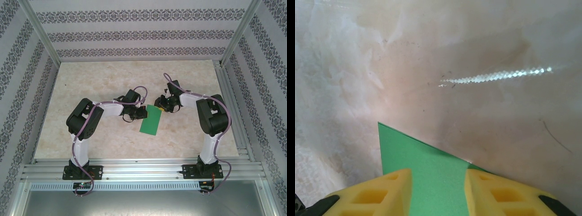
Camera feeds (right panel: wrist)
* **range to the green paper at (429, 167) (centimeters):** 10.4
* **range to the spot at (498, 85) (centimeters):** 6.8
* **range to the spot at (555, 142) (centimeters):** 6.2
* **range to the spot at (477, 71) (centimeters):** 7.1
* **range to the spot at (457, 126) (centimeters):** 8.4
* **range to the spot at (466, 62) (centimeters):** 7.3
